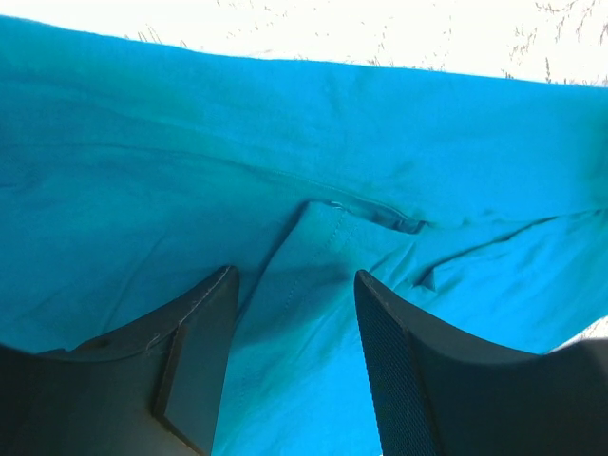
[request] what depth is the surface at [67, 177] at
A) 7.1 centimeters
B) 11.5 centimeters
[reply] B
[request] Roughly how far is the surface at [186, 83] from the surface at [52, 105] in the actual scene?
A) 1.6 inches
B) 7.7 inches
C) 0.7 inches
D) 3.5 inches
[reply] A
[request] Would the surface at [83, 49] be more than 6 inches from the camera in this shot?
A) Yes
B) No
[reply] B
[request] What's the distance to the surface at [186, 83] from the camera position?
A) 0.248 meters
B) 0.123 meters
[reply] B
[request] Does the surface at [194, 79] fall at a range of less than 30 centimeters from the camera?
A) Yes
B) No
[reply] A
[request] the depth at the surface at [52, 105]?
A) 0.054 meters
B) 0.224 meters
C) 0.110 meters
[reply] C
